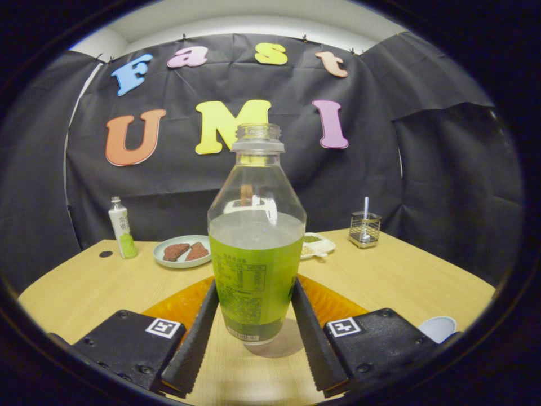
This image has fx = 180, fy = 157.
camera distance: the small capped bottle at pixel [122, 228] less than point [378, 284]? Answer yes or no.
no
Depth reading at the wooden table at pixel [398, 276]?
30.7cm
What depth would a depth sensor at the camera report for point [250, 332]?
11.3cm
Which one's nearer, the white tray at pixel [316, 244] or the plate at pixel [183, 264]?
the plate
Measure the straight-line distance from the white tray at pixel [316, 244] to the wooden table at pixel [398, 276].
26.5cm
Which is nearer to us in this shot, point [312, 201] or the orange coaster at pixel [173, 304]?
the orange coaster at pixel [173, 304]
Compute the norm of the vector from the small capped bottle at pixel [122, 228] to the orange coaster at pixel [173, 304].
46.8cm
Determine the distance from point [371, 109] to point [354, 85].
18.7cm
